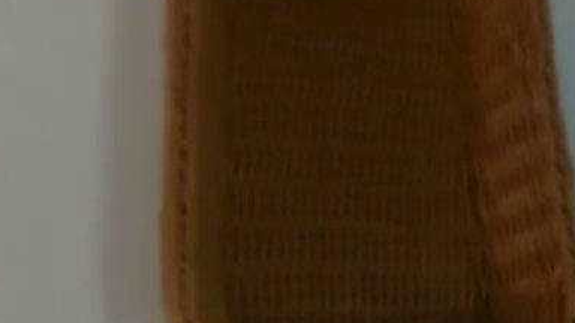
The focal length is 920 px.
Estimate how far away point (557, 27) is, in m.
0.580
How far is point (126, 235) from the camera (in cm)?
45.0
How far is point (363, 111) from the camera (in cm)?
50.4
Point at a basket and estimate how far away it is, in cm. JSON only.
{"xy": [370, 220], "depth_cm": 47.9}
